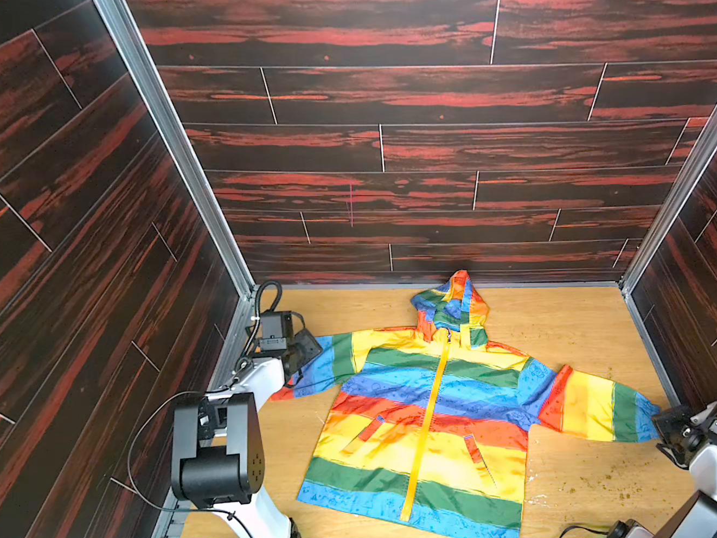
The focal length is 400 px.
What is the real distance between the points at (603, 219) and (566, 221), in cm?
10.4
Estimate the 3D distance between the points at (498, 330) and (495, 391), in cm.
19.8
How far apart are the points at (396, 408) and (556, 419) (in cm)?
38.2
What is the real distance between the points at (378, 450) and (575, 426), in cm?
46.5
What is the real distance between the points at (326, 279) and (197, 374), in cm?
44.3
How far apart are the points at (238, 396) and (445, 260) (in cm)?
78.8
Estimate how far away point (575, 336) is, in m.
1.115
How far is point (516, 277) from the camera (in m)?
1.231
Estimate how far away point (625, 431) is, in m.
0.942
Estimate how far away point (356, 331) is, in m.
1.117
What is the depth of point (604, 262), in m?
1.189
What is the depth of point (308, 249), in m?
1.135
